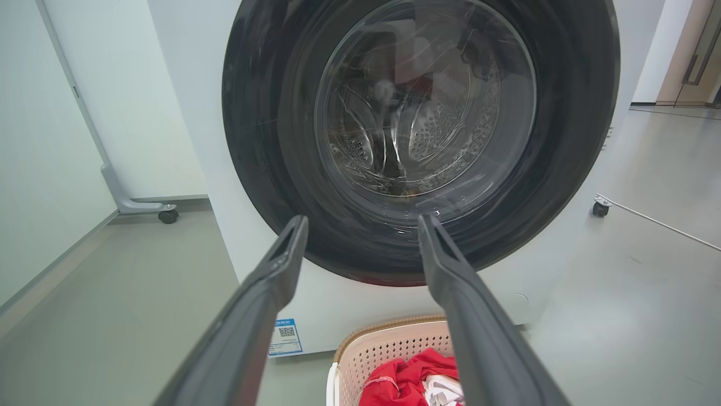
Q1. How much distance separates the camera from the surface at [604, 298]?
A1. The camera is 72.3 centimeters from the surface at [604, 298].

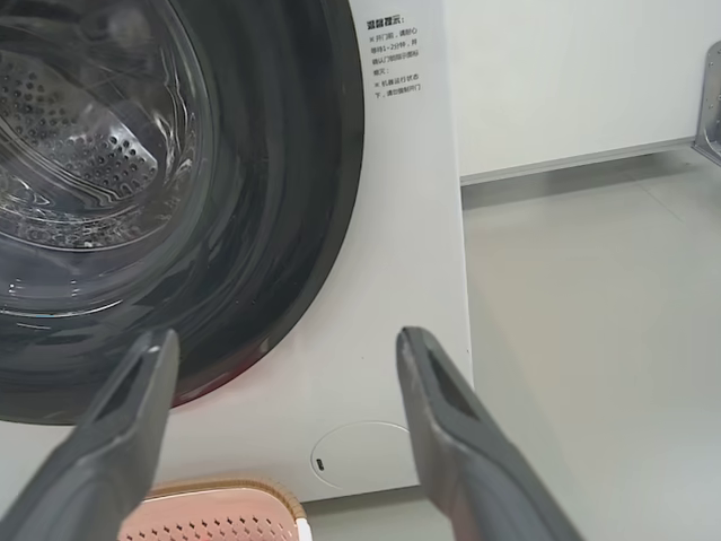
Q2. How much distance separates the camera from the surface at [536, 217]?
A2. The camera is 109.9 centimeters from the surface at [536, 217].

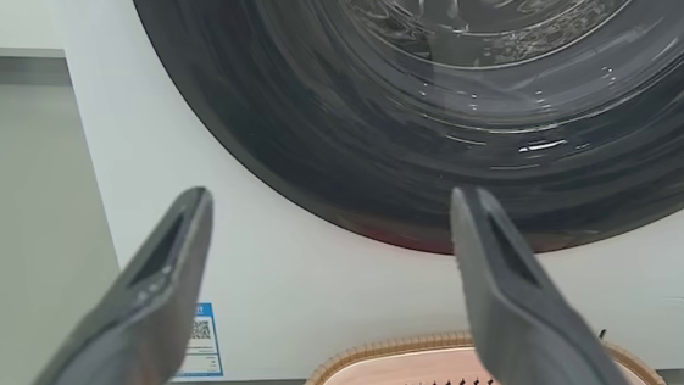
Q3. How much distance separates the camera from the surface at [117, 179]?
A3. The camera is 44.8 centimeters from the surface at [117, 179].

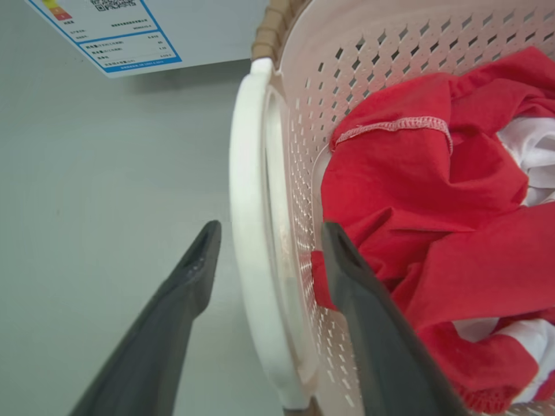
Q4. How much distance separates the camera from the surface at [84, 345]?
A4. The camera is 24.6 centimeters from the surface at [84, 345].

